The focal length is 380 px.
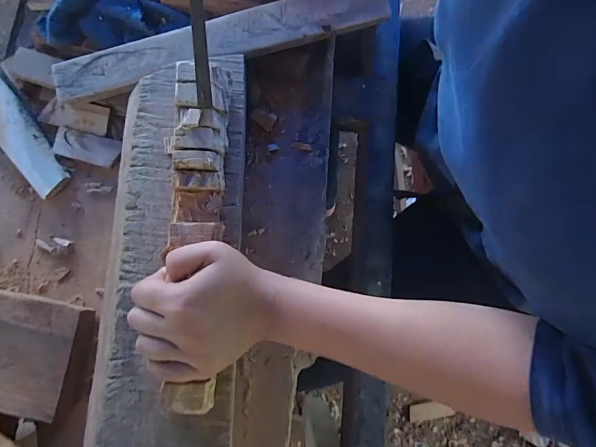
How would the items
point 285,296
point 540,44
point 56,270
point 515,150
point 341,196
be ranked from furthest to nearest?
point 341,196
point 56,270
point 285,296
point 515,150
point 540,44

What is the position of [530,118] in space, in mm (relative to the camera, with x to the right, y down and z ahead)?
(121, -55, 209)

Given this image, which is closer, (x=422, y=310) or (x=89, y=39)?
(x=422, y=310)

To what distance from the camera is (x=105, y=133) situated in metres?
0.433

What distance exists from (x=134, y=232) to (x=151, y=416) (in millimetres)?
159

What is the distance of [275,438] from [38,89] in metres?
0.487

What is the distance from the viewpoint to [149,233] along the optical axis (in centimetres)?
34.4

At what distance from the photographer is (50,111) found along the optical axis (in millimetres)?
434

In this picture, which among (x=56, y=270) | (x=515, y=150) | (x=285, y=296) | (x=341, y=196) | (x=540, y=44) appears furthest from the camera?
(x=341, y=196)

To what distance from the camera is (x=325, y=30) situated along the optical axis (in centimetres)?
40.4

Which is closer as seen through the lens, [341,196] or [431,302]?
[431,302]

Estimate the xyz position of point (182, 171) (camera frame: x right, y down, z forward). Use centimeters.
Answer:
(-10.1, -4.6, 32.6)

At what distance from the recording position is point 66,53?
1.442 feet

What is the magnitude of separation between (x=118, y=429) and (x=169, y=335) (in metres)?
0.118

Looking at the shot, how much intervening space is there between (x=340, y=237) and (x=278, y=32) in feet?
2.563

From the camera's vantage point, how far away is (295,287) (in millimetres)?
322

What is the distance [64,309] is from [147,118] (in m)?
0.213

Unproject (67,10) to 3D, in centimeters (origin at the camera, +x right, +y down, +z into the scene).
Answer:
(-27.3, -25.2, 41.6)

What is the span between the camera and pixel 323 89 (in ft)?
1.529

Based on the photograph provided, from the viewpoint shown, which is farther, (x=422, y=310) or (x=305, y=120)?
(x=305, y=120)

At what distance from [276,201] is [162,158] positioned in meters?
0.142

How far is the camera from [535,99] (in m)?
0.203

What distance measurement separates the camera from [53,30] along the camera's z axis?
0.421 metres
